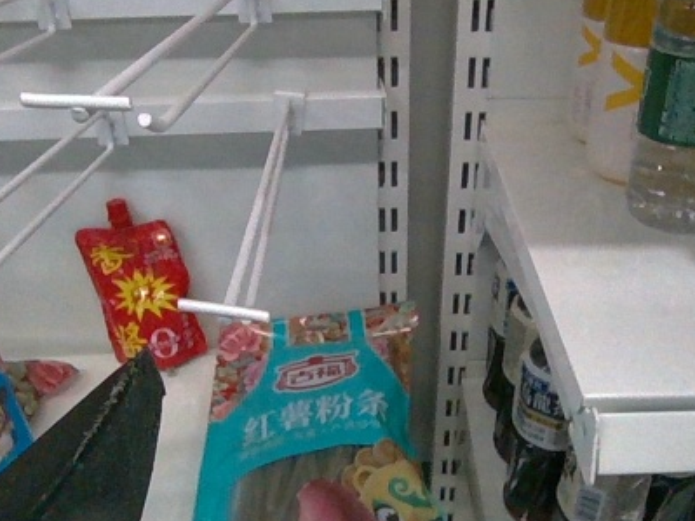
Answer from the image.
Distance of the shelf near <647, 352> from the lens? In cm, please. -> 34.2 centimeters
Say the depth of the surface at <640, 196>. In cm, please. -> 44.4 centimeters
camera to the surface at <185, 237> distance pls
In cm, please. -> 66.3 centimeters
